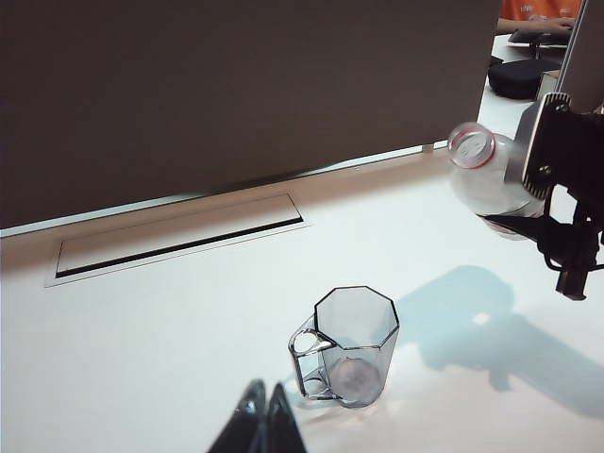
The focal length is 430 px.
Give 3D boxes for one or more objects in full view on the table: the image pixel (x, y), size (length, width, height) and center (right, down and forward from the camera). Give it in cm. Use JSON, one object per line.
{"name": "clear glass mug", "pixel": [343, 353], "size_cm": [10.9, 9.4, 10.4], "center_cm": [3.7, 11.9, 43.8]}

